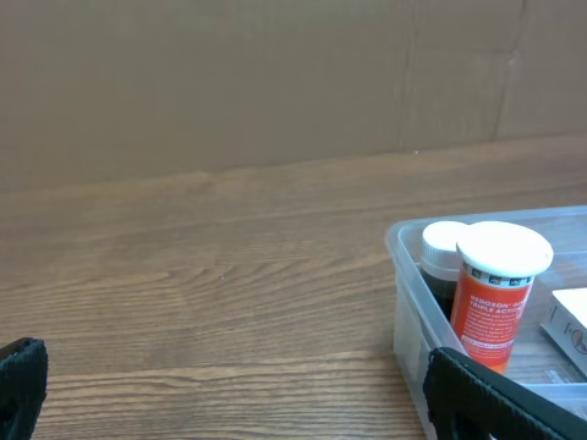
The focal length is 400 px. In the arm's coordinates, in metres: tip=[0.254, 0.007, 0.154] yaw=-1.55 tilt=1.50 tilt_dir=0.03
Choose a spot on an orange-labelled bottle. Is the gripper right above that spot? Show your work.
Orange-labelled bottle: pixel (502, 291)
Going straight down, the gripper lands: below the picture
Offset right in the picture ≈ 0.106 m
Offset up in the picture ≈ 0.059 m
Picture right, in the arm's axes = (cos(yaw), sin(yaw)) = (cos(-1.55), sin(-1.55)) = (0.021, -1.000)
Picture up, in the arm's axes = (-sin(yaw), cos(yaw)) = (1.000, 0.021)
Move = offset right · picture right + offset up · picture up = 0.106 · (0.021, -1.000) + 0.059 · (1.000, 0.021) = (0.061, -0.105) m
Target = tip + move = (0.254, 0.007) + (0.061, -0.105) = (0.315, -0.098) m
Distance to move = √(0.061² + (-0.105)²) = 0.121 m
Lined up (within 0.02 m)? 0.121 ≥ 0.02, so no
